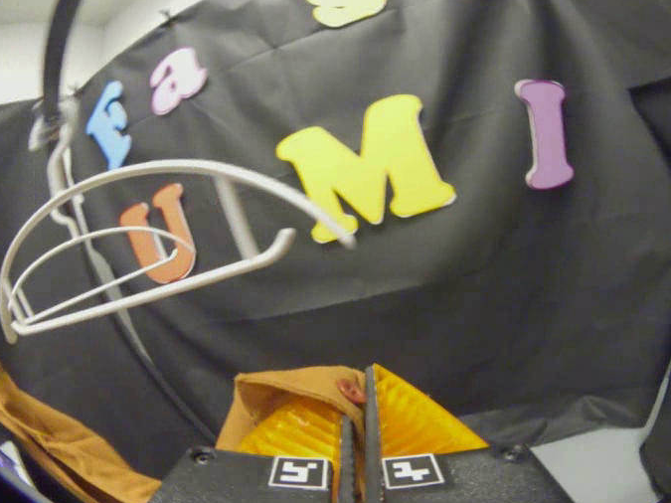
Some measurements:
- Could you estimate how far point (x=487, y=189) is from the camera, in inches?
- 25.7 inches
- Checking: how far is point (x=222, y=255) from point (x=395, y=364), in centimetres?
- 59.9 centimetres
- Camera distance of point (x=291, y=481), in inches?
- 2.1 inches
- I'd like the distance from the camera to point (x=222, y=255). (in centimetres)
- 84.2 centimetres
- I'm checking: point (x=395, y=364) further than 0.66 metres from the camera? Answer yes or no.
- yes
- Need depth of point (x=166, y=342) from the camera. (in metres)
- 0.966 metres
